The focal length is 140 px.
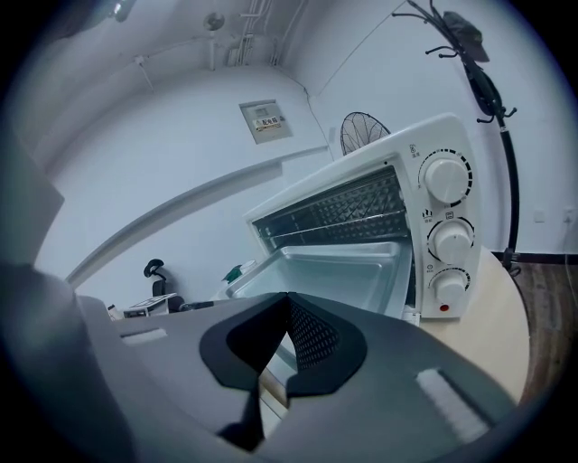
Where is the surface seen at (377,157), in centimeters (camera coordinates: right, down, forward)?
(8.7, -7.1, 11.5)

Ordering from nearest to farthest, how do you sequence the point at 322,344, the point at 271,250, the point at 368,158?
the point at 322,344 < the point at 368,158 < the point at 271,250

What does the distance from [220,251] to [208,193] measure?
56.1 cm

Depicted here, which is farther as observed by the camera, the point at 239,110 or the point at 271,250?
the point at 239,110

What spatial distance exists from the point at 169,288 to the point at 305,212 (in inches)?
58.68

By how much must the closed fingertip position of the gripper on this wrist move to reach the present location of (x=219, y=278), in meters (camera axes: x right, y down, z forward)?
(-0.680, 0.438, 1.089)

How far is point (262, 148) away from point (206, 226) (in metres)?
0.91

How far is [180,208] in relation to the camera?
106.4cm

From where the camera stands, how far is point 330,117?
125.7 cm

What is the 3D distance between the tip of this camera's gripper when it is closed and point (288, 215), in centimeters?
33.0

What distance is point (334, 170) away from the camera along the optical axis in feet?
0.49

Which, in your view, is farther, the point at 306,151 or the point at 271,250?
the point at 306,151

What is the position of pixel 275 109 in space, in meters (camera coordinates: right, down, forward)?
(-0.170, -1.345, 1.264)

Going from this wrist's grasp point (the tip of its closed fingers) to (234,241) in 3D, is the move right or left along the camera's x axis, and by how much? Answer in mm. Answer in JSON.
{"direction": "left", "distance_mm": 534}

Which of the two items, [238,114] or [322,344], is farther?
[238,114]

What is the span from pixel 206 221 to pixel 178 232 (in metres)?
0.29

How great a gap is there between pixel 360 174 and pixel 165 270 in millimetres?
1611

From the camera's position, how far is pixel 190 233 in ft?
3.61

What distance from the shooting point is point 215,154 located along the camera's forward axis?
1048 mm

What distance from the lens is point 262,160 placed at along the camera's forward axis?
1192 millimetres

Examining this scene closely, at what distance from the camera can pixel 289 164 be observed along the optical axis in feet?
4.43

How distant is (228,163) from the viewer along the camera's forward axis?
109.2 cm

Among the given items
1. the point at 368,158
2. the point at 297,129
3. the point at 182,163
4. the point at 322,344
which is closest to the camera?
the point at 322,344

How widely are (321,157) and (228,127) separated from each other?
1055mm

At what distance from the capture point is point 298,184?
0.627 feet

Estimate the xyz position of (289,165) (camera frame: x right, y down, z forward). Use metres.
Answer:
(-0.015, -0.650, 1.352)

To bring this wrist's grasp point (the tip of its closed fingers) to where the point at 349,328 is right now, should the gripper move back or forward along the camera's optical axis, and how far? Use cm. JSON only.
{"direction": "back", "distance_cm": 4.9}
